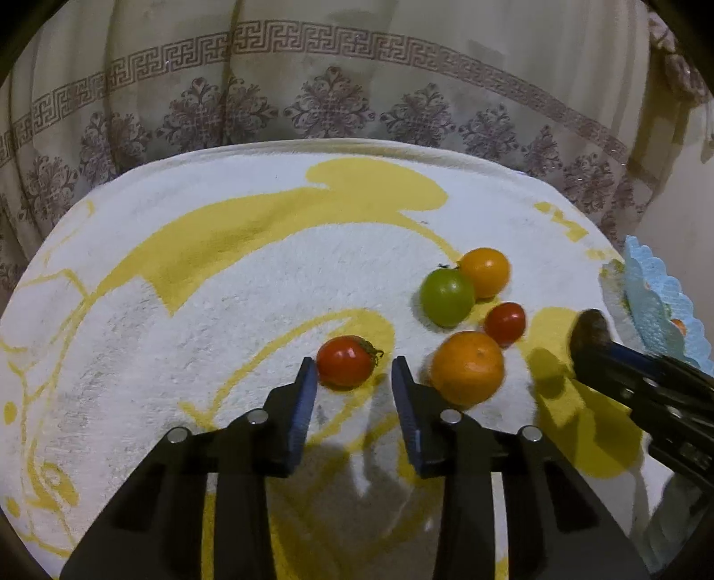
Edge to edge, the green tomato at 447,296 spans 35 mm.
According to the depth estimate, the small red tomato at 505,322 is 145 mm from the camera.
